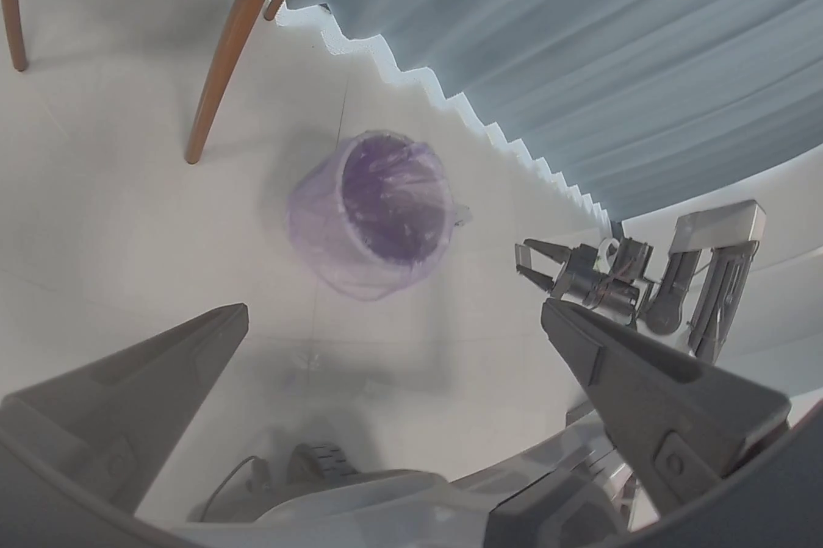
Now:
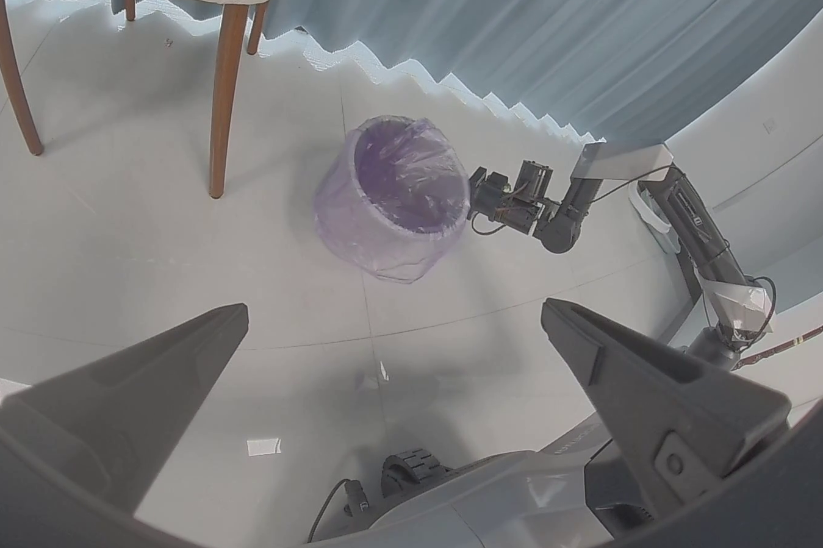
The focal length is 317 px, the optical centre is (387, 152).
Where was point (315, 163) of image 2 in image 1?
[301, 151]
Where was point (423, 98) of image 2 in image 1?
[428, 111]
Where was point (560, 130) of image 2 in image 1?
[551, 176]
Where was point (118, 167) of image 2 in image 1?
[99, 105]
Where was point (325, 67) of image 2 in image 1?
[339, 53]
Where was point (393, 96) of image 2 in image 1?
[399, 100]
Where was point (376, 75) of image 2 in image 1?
[387, 74]
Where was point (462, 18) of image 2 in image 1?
[490, 43]
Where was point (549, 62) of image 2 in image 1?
[562, 110]
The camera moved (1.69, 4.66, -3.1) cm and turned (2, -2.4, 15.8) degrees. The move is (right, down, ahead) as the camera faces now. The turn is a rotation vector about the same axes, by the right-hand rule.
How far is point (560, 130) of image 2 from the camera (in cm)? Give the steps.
Match in image 1: (551, 176)
Lens distortion: too large to triangulate
Depth ≈ 147.1 cm
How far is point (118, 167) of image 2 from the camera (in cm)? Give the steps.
Match in image 1: (99, 105)
Lens distortion: too large to triangulate
Depth ≈ 52.5 cm
